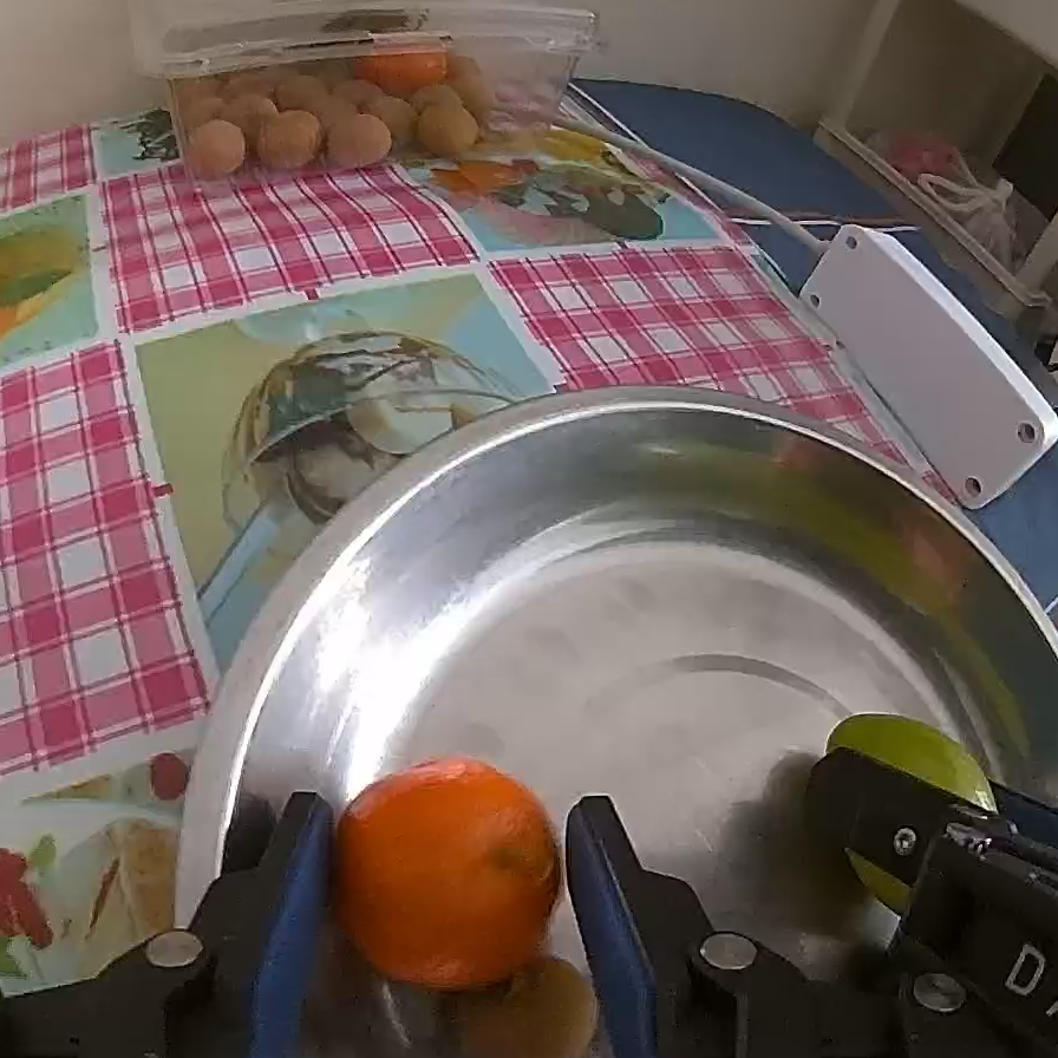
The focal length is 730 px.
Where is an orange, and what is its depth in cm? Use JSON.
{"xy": [445, 863], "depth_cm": 9.8}
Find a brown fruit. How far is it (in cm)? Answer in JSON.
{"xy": [445, 128], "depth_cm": 25.5}
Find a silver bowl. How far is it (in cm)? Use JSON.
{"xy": [642, 596], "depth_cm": 17.5}
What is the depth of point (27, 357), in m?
0.186
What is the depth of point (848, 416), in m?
0.227
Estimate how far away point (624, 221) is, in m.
0.254
